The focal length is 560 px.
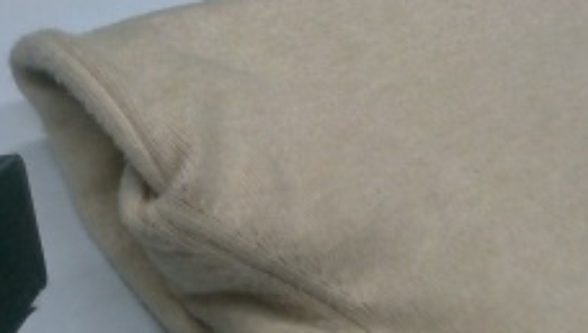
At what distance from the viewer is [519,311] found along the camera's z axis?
16.5 cm

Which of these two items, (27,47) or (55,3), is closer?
(27,47)

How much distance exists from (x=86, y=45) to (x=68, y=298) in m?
0.074

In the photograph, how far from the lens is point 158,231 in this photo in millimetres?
137

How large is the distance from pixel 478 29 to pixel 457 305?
0.132 meters

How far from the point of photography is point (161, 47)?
177 mm

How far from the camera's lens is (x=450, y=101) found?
0.213 m

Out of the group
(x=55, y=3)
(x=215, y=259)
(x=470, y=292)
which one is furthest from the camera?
(x=55, y=3)

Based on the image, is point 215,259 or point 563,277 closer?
point 215,259

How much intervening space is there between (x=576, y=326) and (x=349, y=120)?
0.097 metres

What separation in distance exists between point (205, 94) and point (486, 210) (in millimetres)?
99

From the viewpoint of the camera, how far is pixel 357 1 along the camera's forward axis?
0.233 meters

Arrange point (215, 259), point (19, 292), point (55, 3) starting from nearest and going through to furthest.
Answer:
point (19, 292), point (215, 259), point (55, 3)

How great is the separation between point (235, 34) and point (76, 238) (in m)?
0.089

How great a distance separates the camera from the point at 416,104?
0.208 m

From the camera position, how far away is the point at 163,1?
27.7cm

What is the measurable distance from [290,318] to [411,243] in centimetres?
4.5

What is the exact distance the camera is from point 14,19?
9.91 inches

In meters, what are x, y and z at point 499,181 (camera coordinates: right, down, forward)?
(0.071, 0.006, 0.195)

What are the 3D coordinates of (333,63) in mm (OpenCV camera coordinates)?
(15, -38, 211)

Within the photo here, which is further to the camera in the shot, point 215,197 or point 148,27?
point 148,27

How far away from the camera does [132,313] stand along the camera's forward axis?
0.165m

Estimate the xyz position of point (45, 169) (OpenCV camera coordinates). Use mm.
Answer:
(-88, 1, 196)
